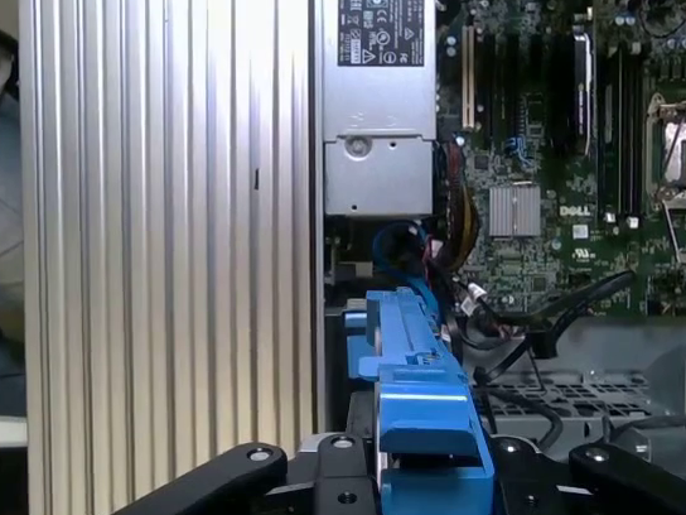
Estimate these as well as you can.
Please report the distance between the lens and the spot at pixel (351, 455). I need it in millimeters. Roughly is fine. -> 109
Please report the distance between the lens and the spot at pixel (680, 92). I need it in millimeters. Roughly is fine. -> 410
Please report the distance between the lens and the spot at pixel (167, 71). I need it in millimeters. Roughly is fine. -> 464
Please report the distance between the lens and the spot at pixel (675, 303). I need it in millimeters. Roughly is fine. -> 418
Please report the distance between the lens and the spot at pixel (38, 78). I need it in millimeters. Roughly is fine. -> 473
